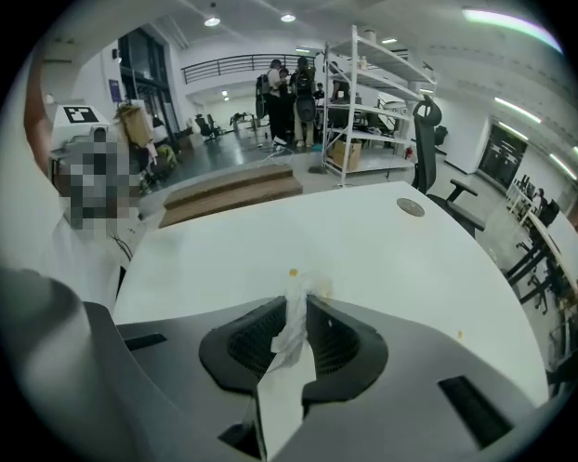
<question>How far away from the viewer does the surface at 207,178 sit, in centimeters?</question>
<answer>180.5</answer>
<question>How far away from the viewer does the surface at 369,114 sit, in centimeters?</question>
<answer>192.7</answer>
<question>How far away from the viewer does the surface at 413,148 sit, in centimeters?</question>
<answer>204.1</answer>
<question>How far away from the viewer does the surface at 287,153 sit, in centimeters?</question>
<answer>203.5</answer>
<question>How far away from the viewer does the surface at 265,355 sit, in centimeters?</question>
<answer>7.7</answer>
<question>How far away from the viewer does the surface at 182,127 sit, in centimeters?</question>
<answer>350.7</answer>
